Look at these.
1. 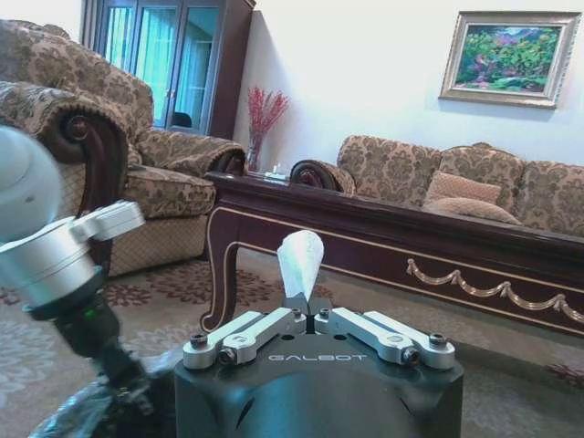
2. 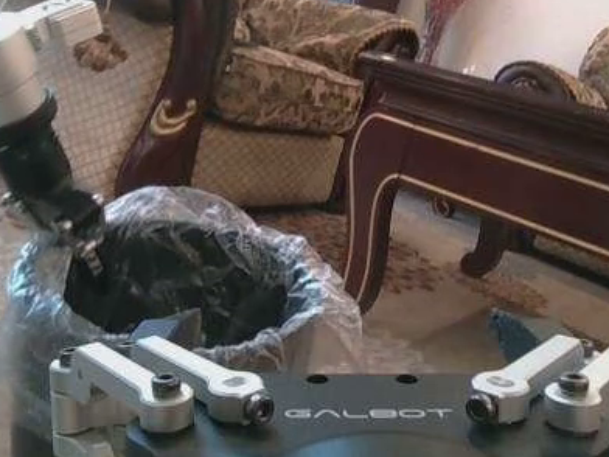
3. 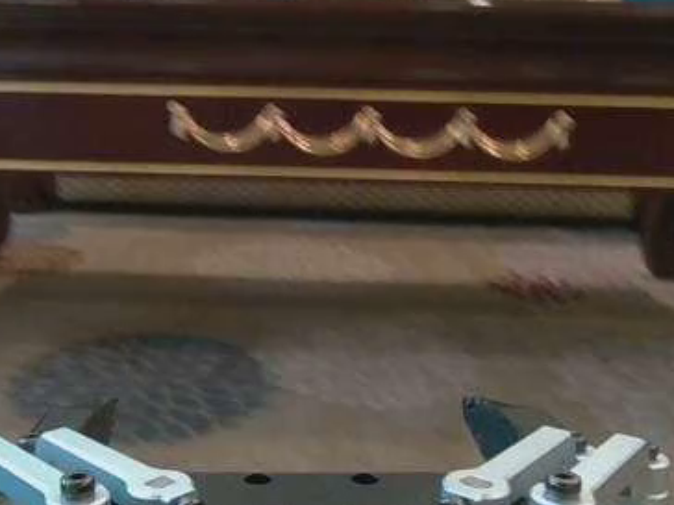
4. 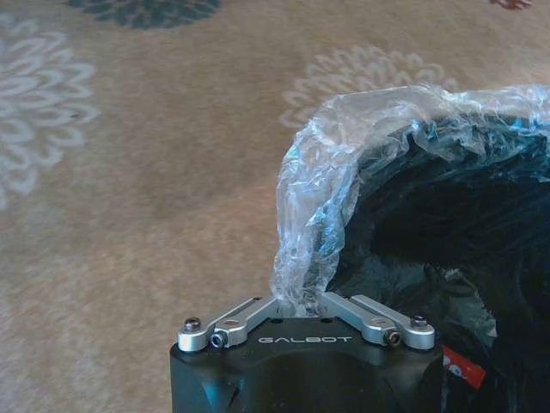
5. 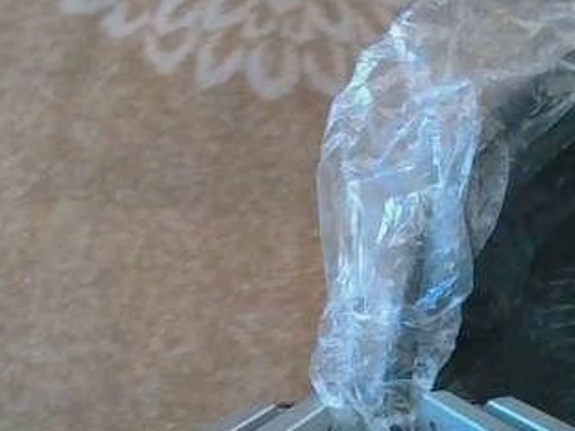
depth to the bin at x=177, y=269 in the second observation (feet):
2
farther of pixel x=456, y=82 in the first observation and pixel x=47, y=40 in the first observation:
pixel x=456, y=82 in the first observation
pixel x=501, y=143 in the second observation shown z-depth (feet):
3
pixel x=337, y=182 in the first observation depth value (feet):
7
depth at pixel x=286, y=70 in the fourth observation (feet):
2
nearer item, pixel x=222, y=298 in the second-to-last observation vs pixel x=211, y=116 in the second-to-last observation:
pixel x=222, y=298 in the second-to-last observation
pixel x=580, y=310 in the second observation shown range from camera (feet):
6
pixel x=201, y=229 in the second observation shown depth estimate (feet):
2
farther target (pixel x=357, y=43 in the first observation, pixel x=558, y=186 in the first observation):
pixel x=357, y=43 in the first observation
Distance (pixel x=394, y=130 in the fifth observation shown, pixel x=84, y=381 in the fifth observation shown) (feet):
1
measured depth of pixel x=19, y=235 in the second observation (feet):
4
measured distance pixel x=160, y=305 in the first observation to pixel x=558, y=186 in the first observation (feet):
8
